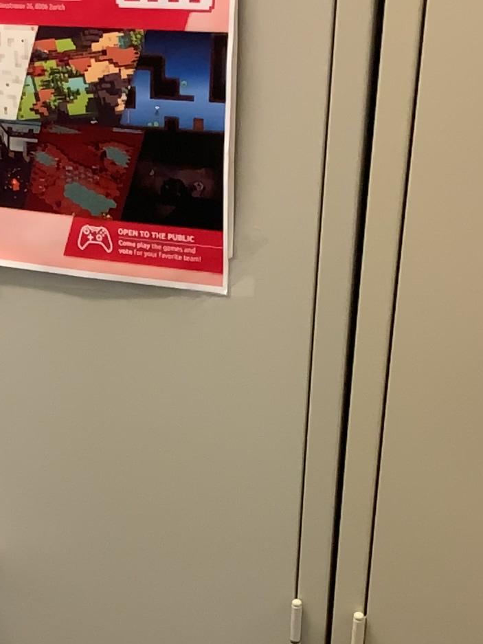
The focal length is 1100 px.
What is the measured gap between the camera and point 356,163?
95 centimetres

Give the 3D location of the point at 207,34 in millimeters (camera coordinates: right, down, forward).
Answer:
(-29, -243, 952)

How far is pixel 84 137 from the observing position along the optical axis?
3.36 ft

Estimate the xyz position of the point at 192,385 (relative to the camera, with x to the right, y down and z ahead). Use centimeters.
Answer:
(-5, 6, 106)

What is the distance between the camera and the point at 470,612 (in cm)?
101

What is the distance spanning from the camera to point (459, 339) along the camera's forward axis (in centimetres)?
95

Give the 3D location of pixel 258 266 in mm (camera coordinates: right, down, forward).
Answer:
(16, -50, 1005)

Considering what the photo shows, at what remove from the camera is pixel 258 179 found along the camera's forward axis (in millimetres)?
983

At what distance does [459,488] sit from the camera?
99 cm

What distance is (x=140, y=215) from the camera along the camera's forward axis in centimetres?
103

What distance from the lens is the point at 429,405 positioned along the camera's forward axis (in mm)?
980

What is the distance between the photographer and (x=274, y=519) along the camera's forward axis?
1064mm
